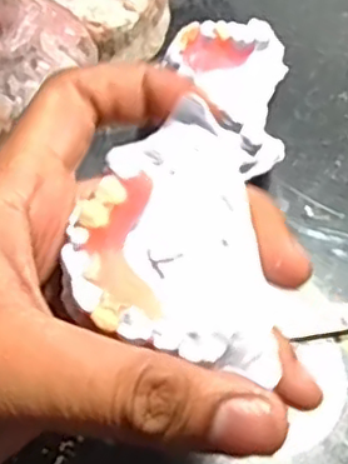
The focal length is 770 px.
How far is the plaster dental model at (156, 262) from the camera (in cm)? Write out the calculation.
Endpoints: (196, 98), (198, 365)
Actual span: about 6.7 cm
Apparent span = sqrt((198 - 196)^2 + (365 - 98)^2) = 267 px
Depth = focal length * actual span / apparent span = 770 * 6.7 / 267 = 19.3 cm
